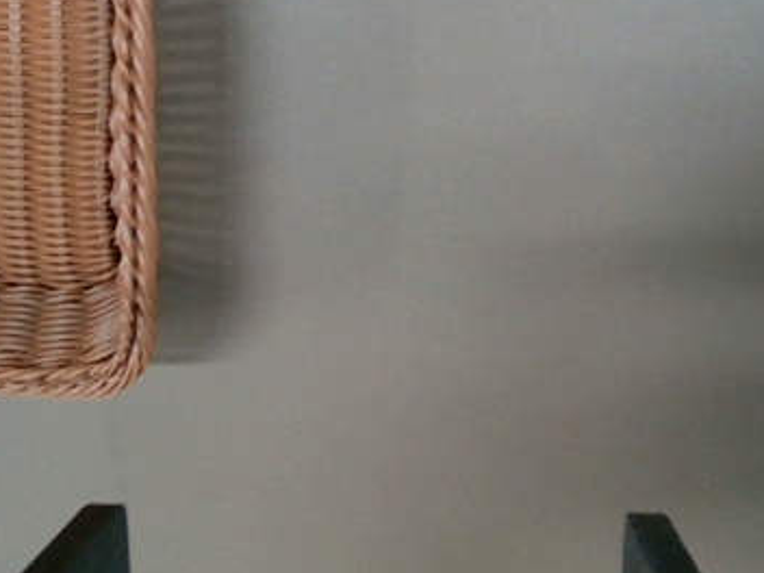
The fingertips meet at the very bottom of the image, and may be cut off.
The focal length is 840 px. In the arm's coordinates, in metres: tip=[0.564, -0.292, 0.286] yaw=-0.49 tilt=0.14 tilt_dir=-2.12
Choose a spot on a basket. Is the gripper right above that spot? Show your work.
Basket: pixel (133, 100)
Spot straight below the gripper: (414, 238)
Error right in the picture ≈ -0.118 m
Error up in the picture ≈ 0.077 m
Picture right, in the arm's axes = (cos(yaw), sin(yaw)) = (cos(-0.49), sin(-0.49)) = (0.882, -0.471)
Picture up, in the arm's axes = (-sin(yaw), cos(yaw)) = (0.471, 0.882)
Move = error right × picture right + error up × picture up = -0.118 × (0.882, -0.471) + 0.077 × (0.471, 0.882) = (-0.068, 0.123) m
Target = tip + move = (0.564, -0.292) + (-0.068, 0.123) = (0.496, -0.169) m
Length of the move = √((-0.068)² + 0.123²) = 0.141 m
Lined up (within 0.02 m)? 0.141 ≥ 0.02, so no
